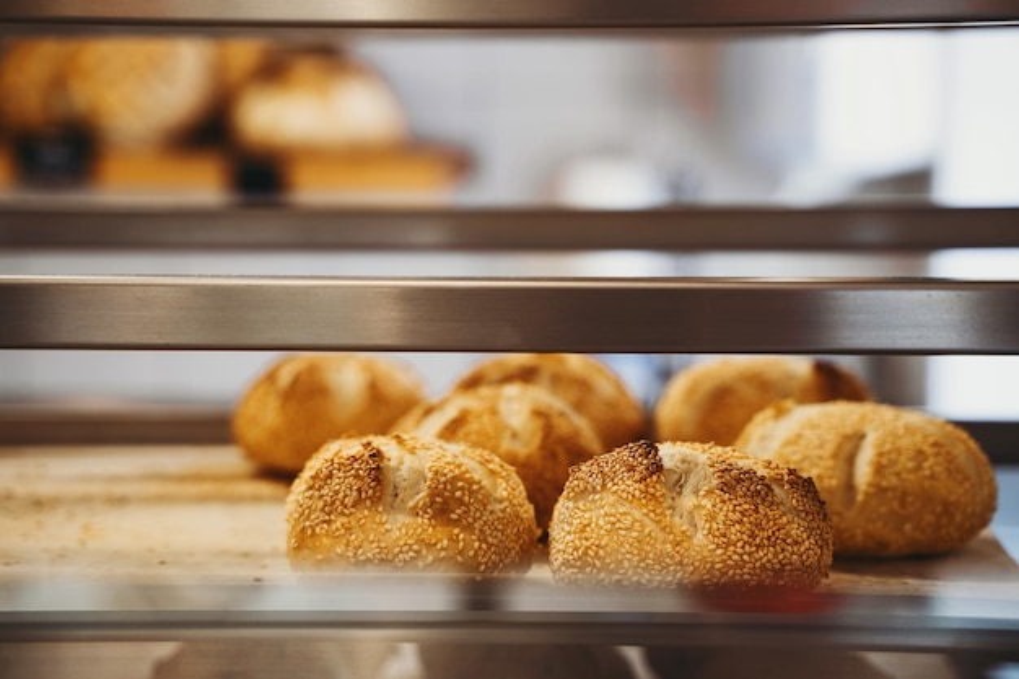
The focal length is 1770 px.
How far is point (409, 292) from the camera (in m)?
0.578
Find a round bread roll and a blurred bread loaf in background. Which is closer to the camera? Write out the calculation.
Round bread roll: pixel (689, 520), depth: about 62.7 cm
Blurred bread loaf in background: pixel (744, 394), depth: about 82.3 cm
Compare the depths: 62.7 < 82.3
Closer to the camera: round bread roll
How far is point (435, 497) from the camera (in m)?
0.646
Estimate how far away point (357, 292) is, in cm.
57.7
